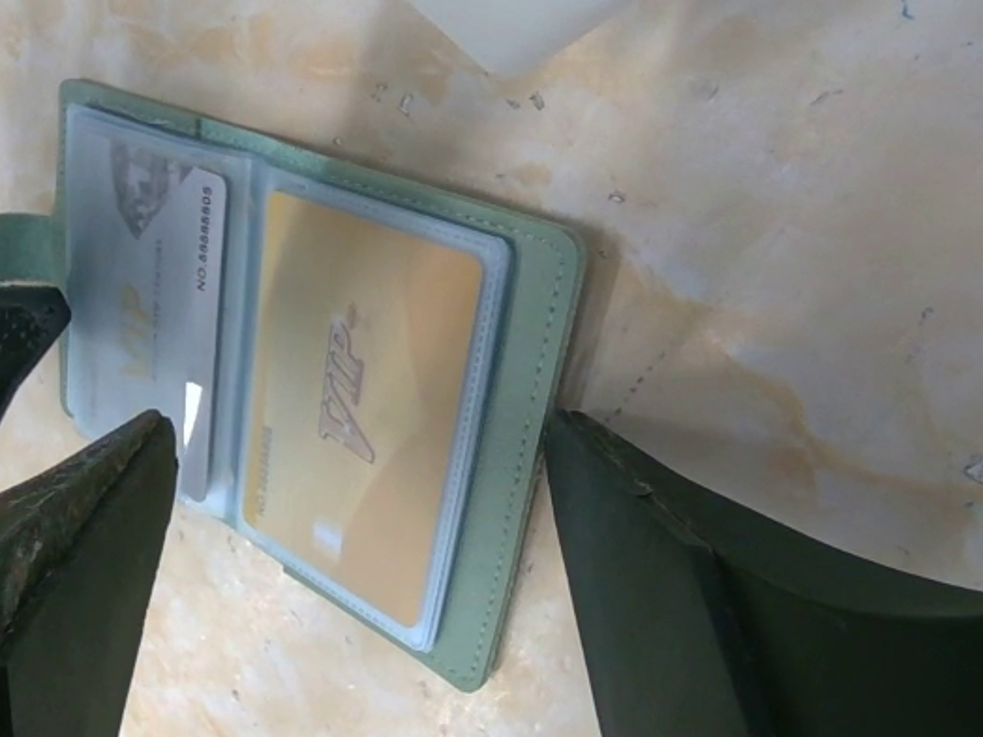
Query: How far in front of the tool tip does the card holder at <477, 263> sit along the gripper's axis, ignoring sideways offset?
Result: The card holder at <477, 263> is 0.025 metres ahead.
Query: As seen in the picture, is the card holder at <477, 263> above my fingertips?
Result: Yes.
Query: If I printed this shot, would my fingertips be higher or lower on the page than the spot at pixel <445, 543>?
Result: In the shot, the fingertips appear higher than the spot at pixel <445, 543>.
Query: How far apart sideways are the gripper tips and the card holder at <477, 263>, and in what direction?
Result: 0.021 metres to the right, approximately.
